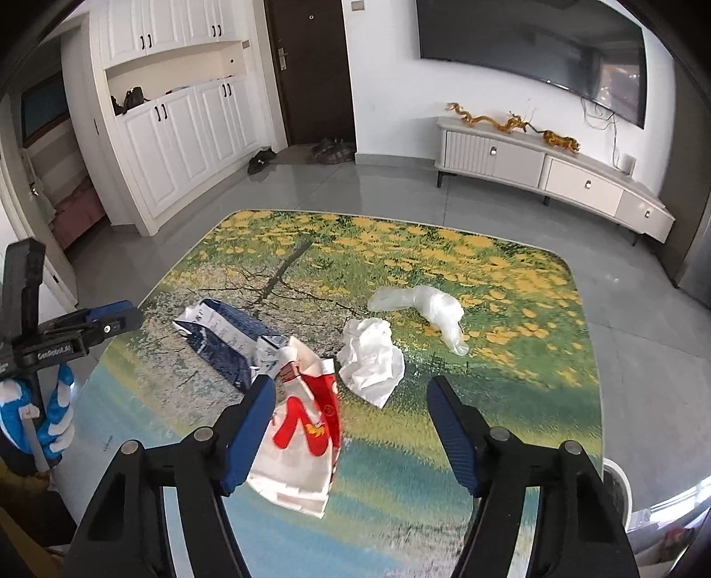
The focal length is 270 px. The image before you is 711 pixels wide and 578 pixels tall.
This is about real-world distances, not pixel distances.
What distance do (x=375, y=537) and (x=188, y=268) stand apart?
1.389ft

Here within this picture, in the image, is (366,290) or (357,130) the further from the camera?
(357,130)

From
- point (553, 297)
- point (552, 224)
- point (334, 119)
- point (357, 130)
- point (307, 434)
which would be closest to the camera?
point (307, 434)

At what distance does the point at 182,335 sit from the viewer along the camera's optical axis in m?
0.284

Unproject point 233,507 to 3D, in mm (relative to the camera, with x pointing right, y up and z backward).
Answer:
(-93, -156, -160)

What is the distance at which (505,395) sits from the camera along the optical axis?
0.668 ft

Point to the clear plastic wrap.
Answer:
(427, 311)

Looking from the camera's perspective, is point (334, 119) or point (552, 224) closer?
point (552, 224)

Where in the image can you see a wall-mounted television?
(533,49)

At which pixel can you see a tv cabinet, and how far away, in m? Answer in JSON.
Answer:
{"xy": [547, 169], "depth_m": 1.095}

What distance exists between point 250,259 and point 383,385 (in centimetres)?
26.2

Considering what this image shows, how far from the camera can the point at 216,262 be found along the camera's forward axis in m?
0.373

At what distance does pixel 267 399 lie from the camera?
0.329 ft

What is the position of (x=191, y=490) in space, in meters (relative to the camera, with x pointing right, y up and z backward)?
(-0.039, -0.045, -0.048)

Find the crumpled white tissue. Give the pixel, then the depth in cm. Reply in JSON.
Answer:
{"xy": [373, 360], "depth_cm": 21.6}

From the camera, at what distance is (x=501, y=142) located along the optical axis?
111.2 centimetres

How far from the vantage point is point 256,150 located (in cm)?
225.0

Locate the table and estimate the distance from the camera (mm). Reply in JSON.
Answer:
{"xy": [548, 415], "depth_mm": 181}

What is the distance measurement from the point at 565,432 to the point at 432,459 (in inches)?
5.04

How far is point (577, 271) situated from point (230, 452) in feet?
4.642

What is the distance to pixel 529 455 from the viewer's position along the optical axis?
61 millimetres

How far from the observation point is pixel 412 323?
26.8 cm
